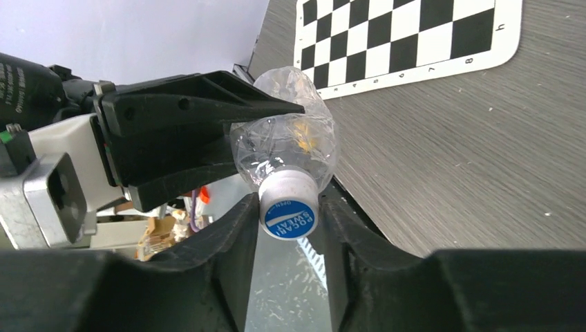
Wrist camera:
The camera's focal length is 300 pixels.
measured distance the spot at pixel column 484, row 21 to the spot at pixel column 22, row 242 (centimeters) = 36.4
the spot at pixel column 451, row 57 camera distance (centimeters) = 28.7
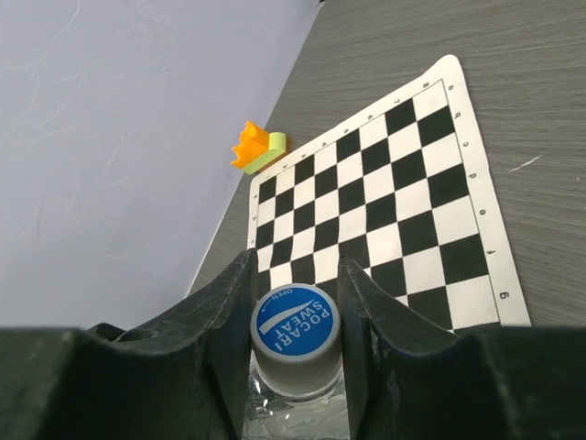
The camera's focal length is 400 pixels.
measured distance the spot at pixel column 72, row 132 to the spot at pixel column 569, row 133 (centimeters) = 60.2
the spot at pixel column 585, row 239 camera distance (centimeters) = 26.7
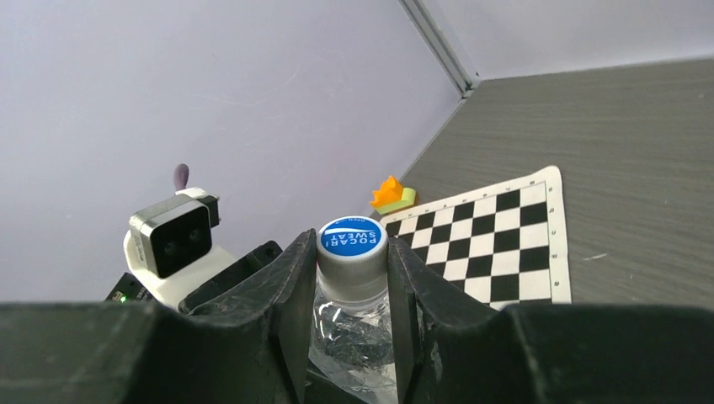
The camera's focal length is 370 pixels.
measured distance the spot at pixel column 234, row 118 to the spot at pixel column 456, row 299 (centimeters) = 67.3
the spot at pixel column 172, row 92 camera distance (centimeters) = 62.3
